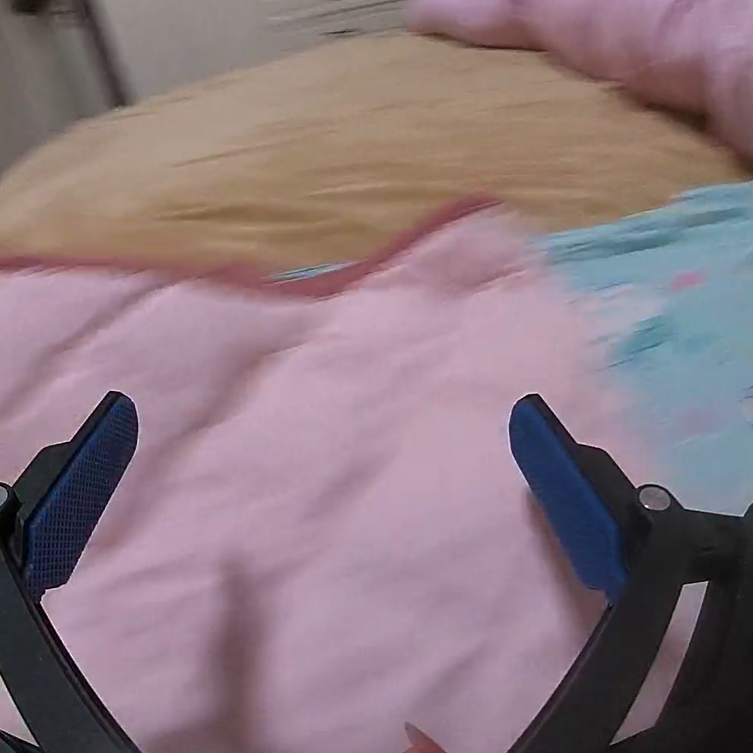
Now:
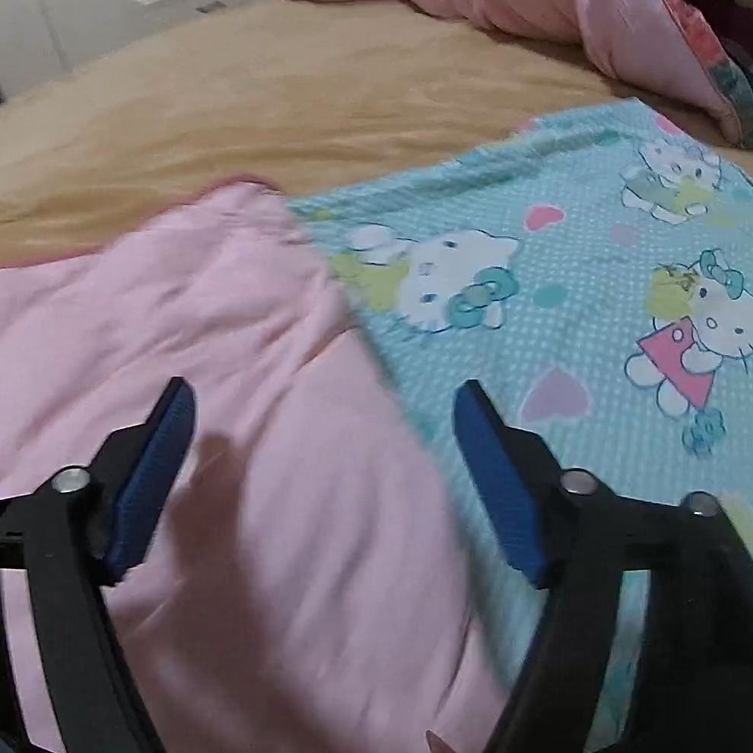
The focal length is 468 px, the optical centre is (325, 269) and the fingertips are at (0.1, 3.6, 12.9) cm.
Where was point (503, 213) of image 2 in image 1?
[656, 273]
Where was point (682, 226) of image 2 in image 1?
out of view
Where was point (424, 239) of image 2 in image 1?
[597, 289]
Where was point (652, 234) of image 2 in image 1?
out of view
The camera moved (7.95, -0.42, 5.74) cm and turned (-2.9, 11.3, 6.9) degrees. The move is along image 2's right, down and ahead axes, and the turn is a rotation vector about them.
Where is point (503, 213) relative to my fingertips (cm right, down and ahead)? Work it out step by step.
In image 1: (656, 273)
Lens distortion: too large to triangulate
Estimated depth ≈ 29.1 cm
Right of the camera ≈ 11.8 cm
Down from the camera ≈ -3.7 cm
From the fingertips = (right, down, depth) - fingertips = (11.8, -3.7, 29.1) - (0.1, 3.6, 12.9) = (11.7, -7.3, 16.2) cm
Would closing now pinch that exact spot? no
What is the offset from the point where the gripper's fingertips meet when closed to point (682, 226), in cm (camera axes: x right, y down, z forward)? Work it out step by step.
In image 1: out of view, so can't triangulate
Estimated depth ≈ 24.1 cm
Right of the camera ≈ 23.6 cm
Down from the camera ≈ -2.9 cm
From the fingertips = (right, down, depth) - fingertips = (23.6, -2.9, 24.1) - (0.1, 3.6, 12.9) = (23.5, -6.5, 11.2) cm
Would closing now pinch that exact spot? no
